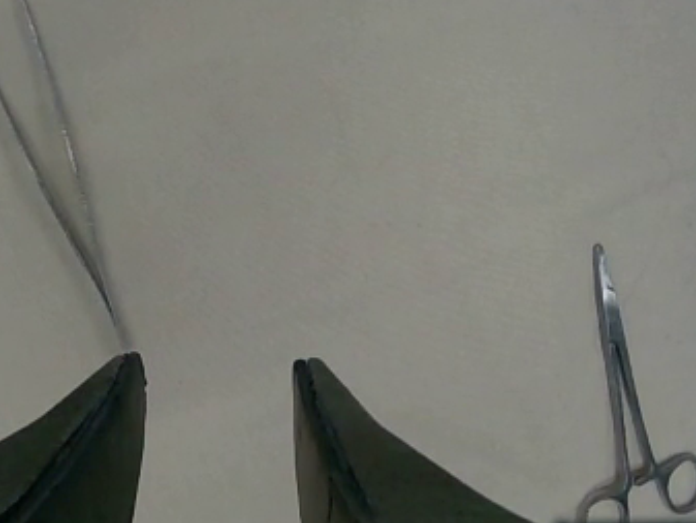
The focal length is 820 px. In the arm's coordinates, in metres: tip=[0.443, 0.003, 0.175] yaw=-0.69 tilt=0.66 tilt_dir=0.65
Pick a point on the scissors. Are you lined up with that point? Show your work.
Scissors: pixel (612, 493)
Spot straight below the gripper: (167, 225)
Gap right in the image ≈ 0.197 m
Gap up in the image ≈ -0.127 m
Image right, in the arm's axes = (cos(yaw), sin(yaw)) = (cos(-0.69), sin(-0.69)) = (0.771, -0.637)
Image up, in the arm's axes = (-sin(yaw), cos(yaw)) = (0.637, 0.771)
Move = gap right × image right + gap up × image up = 0.197 × (0.771, -0.637) + (-0.127) × (0.637, 0.771) = (0.071, -0.223) m
New position = tip + move = (0.443, 0.003) + (0.071, -0.223) = (0.514, -0.220) m
Length of the move = √(0.071² + (-0.223)²) = 0.234 m
Lined up (within 0.02 m)? 0.234 ≥ 0.02, so no
